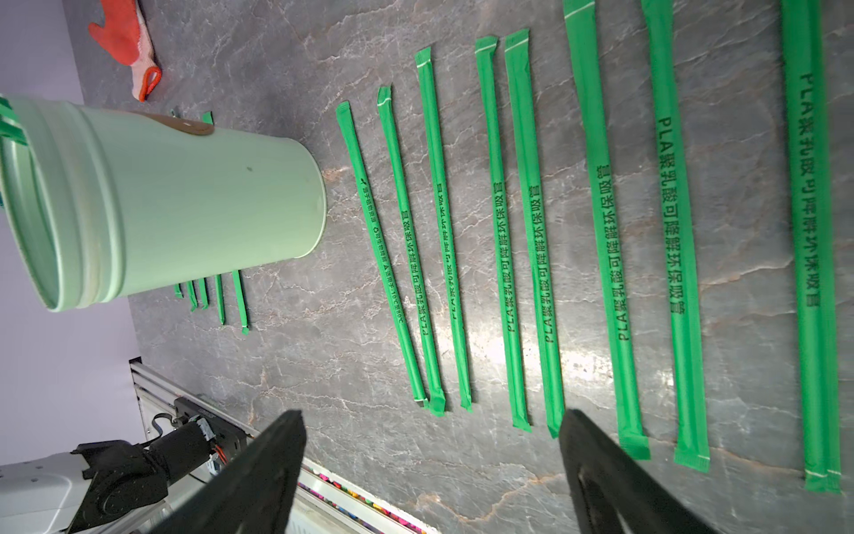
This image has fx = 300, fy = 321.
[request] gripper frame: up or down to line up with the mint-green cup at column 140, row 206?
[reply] Move the gripper up.
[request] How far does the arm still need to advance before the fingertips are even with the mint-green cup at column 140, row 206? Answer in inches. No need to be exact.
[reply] Approximately 4 in.
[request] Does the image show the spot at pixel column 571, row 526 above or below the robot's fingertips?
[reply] In the image, the spot at pixel column 571, row 526 is below the robot's fingertips.
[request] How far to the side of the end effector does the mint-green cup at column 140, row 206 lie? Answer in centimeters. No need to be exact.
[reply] Something like 15 cm to the left.
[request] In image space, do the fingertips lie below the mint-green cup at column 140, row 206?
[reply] Yes.
